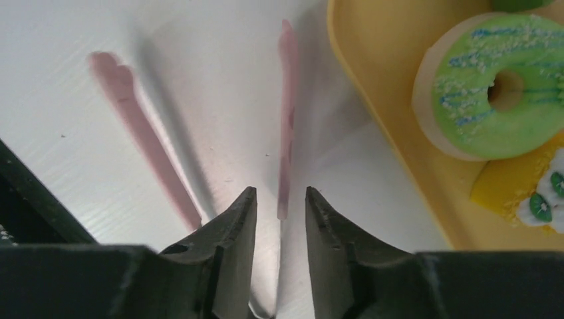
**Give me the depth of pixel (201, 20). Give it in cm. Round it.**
15

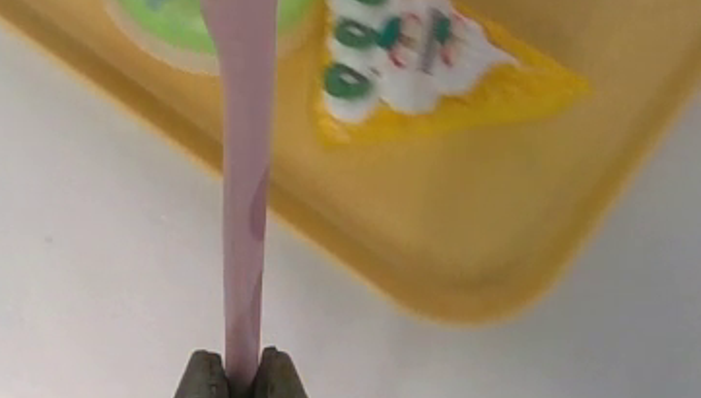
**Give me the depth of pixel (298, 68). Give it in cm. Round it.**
25

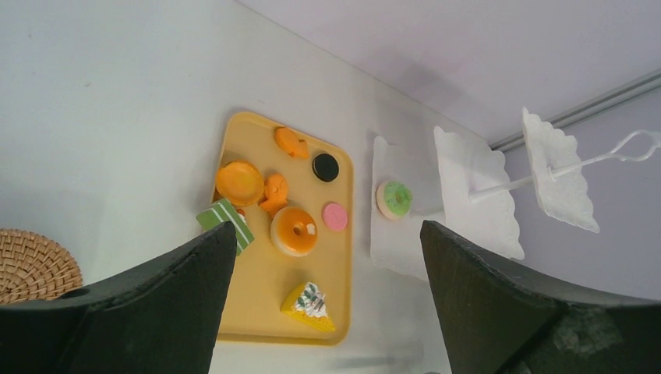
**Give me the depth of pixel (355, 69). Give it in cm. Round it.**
70

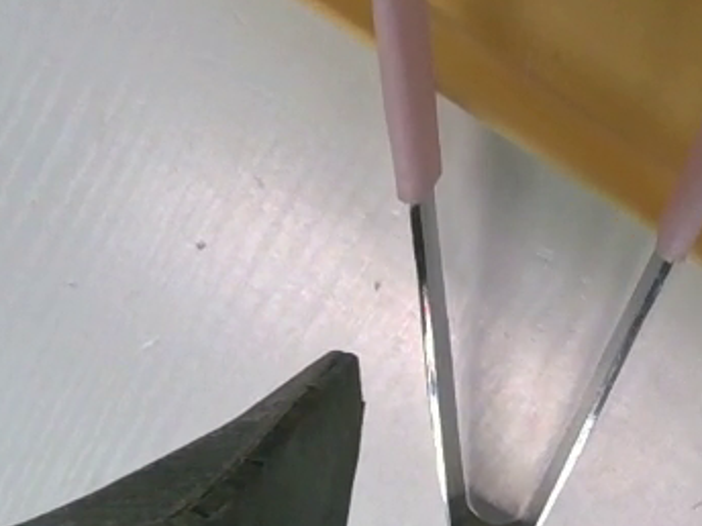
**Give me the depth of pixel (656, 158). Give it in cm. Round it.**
16

